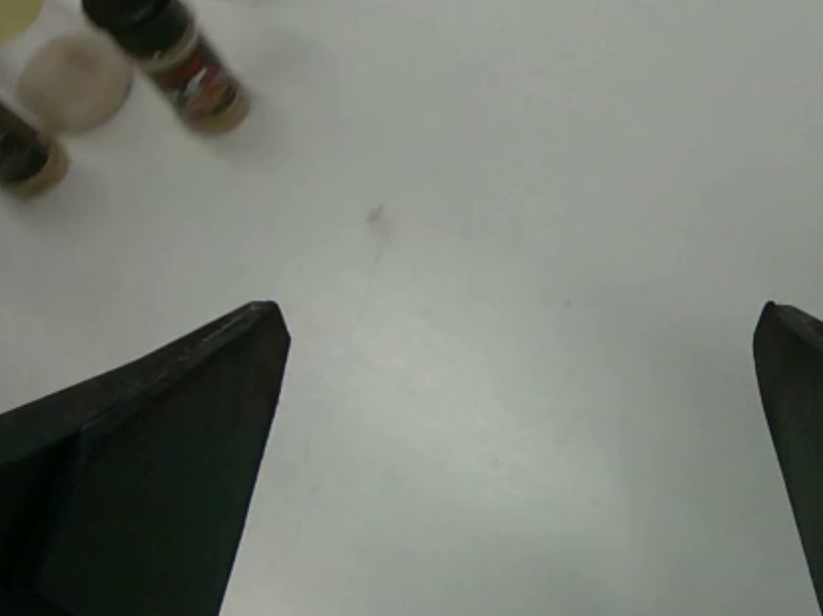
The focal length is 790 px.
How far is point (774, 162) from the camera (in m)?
0.412
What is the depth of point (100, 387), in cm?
10.0
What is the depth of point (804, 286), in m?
0.386
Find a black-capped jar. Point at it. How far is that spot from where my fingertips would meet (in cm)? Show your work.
Where the fingertips would meet: at (515, 318), depth ≈ 14.9 cm
Black-capped jar: at (134, 6), depth ≈ 33.9 cm
Ahead = object depth − fingertip depth = 33.9 − 14.9 = 19.0 cm
Right of the fingertips ≈ -16.6 cm
Down from the fingertips ≈ -10.8 cm
Distance = √(ahead² + right² + down²) = √(19.0² + (-16.6)² + (-10.8)²) = 27.4 cm
